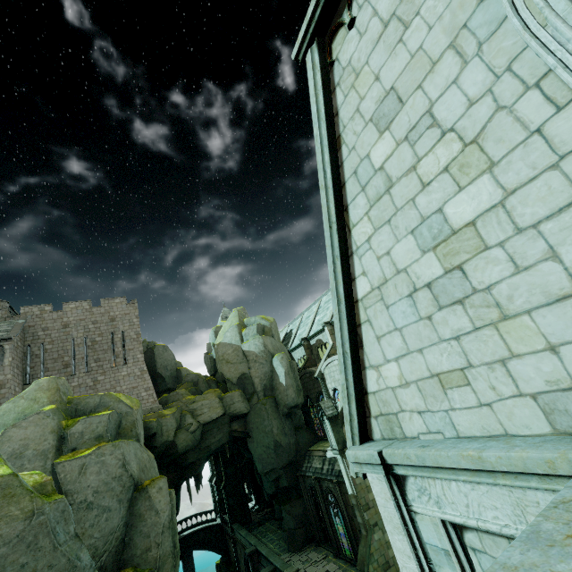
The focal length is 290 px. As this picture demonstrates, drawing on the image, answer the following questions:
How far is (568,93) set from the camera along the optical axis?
2.18 meters

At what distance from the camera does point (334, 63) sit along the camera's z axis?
4.36 m

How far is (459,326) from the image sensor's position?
3.08 meters

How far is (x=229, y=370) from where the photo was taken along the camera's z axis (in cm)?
3152

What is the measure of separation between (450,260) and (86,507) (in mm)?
18977

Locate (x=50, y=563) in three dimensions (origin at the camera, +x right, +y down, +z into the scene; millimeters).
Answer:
(-6671, 7861, 8102)

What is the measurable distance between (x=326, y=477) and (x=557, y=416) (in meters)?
25.9

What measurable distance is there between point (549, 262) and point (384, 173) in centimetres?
208

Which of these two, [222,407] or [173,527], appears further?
[222,407]

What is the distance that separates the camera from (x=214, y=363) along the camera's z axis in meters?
41.5

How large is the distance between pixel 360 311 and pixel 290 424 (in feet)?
94.1

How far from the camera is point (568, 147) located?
221 centimetres

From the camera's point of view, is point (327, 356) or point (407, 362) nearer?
point (407, 362)

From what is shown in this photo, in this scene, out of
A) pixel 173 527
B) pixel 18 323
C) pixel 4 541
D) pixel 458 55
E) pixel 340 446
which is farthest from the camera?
pixel 18 323

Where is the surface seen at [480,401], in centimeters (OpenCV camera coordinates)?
(202, 121, 298)

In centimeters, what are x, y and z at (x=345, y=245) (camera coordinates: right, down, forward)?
(93, -64, 447)

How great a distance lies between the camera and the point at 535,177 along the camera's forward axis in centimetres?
240

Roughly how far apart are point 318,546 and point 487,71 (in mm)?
34114

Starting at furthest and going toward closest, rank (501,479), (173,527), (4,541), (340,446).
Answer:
(340,446)
(173,527)
(4,541)
(501,479)

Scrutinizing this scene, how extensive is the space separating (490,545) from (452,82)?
4.75 metres

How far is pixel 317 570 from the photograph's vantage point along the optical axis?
875 inches

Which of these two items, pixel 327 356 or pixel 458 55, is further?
pixel 327 356

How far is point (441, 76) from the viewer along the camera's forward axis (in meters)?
3.00
